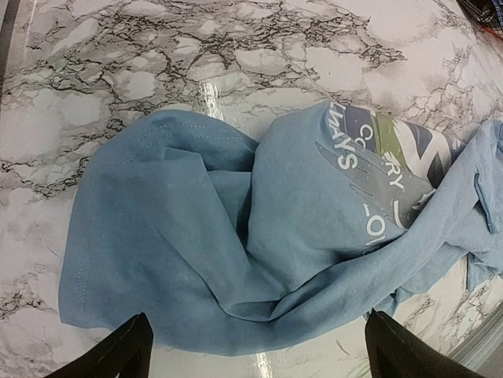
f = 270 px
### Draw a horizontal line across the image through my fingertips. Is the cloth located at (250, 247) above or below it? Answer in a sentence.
In the image, the cloth located at (250, 247) is above the fingertips.

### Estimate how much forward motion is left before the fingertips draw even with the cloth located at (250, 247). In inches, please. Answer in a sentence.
The along-axis distance from the fingertips to the cloth located at (250, 247) works out to 2.3 inches.

